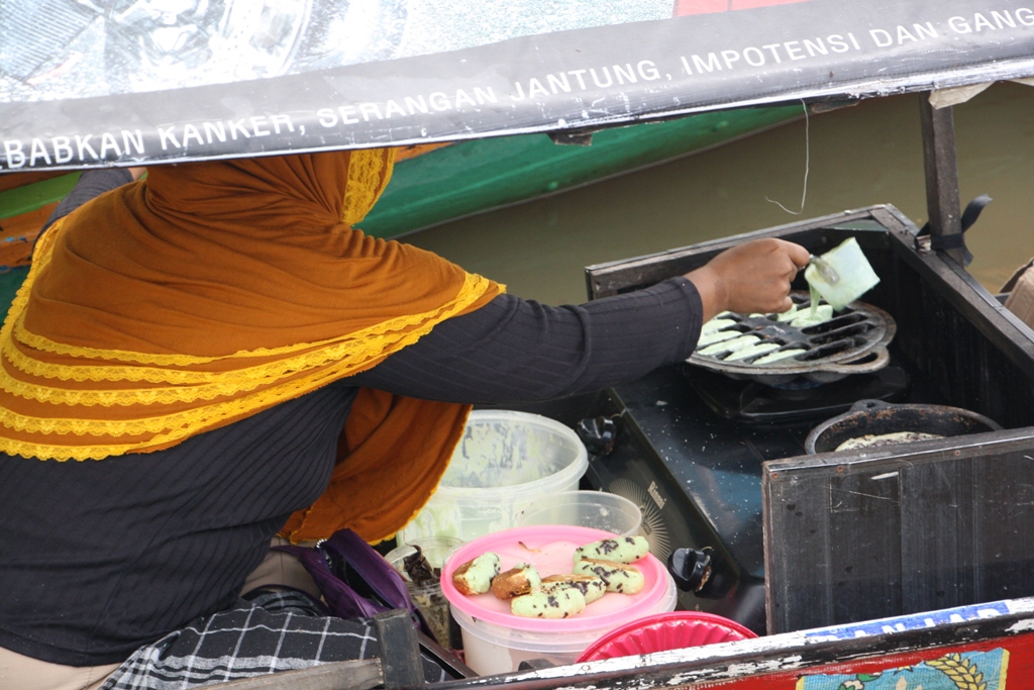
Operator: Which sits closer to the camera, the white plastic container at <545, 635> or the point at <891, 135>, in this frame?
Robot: the white plastic container at <545, 635>
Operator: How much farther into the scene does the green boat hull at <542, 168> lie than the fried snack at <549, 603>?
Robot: approximately 6.0 ft
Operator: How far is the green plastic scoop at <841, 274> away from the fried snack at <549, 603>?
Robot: approximately 1.7 ft
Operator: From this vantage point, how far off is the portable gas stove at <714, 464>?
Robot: approximately 5.6 ft
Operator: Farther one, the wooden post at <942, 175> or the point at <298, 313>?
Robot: the wooden post at <942, 175>
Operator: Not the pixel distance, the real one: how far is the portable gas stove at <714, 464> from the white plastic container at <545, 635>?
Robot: approximately 0.9 ft
